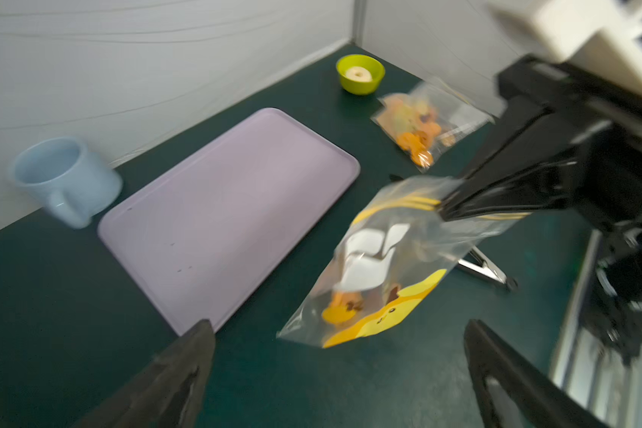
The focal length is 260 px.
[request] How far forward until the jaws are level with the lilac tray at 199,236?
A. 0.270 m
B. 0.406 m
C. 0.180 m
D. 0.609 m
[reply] A
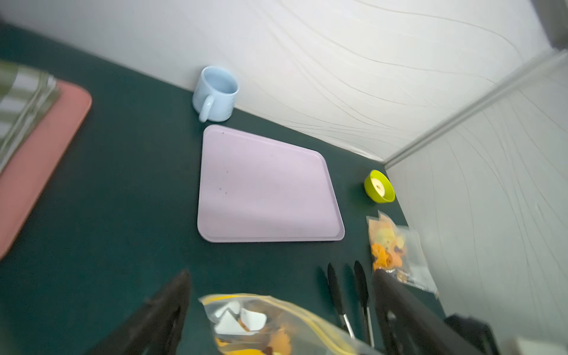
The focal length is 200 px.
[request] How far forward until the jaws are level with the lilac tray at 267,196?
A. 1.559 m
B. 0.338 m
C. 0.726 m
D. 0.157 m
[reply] B
